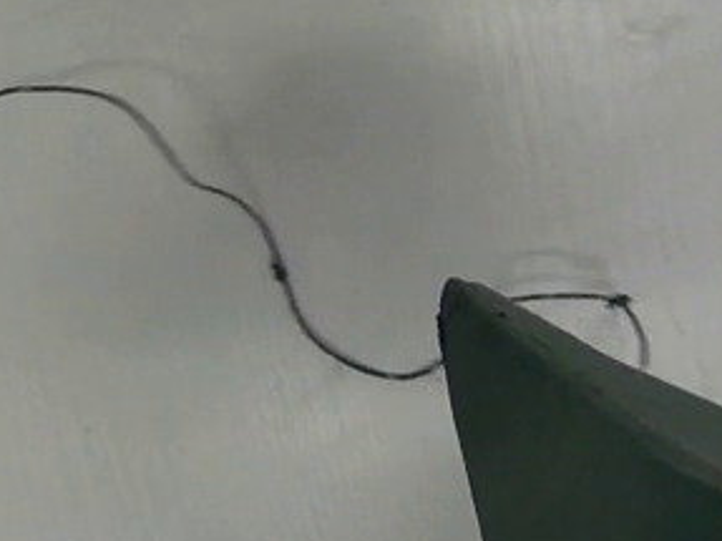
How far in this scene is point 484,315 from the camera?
134mm

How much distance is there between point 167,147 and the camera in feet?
0.902

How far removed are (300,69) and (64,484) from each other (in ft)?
0.483

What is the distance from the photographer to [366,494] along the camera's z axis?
0.982 feet

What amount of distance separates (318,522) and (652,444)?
222 mm

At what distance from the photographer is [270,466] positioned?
298 millimetres

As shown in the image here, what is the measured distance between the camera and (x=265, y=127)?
10.75 inches

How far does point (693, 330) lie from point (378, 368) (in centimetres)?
8.5

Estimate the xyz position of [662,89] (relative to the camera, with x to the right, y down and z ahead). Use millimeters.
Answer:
(78, -48, 270)

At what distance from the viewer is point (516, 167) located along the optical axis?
0.903 feet

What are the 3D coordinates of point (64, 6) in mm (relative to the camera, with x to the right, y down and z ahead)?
(-84, -75, 265)

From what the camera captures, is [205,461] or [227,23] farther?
[205,461]

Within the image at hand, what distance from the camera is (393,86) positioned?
0.270m

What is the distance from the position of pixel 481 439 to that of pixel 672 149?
0.526 feet

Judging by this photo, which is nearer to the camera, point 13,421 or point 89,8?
point 89,8

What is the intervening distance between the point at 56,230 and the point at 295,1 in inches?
3.80

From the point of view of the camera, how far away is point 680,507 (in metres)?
0.084

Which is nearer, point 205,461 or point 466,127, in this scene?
point 466,127

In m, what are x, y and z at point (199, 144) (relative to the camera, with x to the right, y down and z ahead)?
(-0.046, -0.036, 0.275)

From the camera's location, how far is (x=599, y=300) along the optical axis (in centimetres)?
28.4

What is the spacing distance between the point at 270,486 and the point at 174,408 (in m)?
0.037
